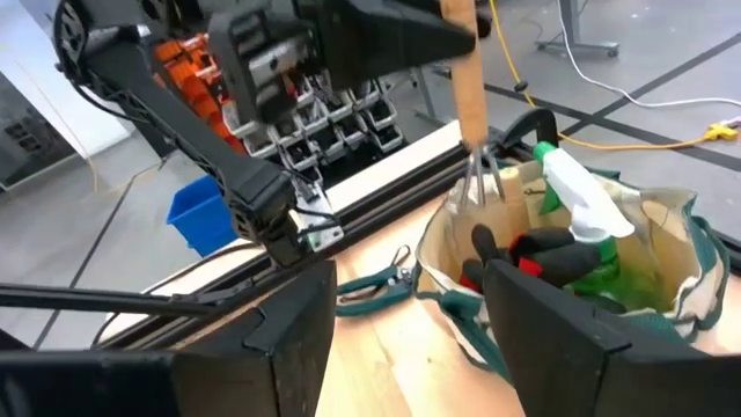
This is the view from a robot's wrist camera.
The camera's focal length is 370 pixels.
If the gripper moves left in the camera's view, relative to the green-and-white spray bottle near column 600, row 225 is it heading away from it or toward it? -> away from it
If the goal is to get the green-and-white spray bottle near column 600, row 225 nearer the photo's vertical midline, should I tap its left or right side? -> right
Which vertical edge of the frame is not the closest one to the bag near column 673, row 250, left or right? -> left
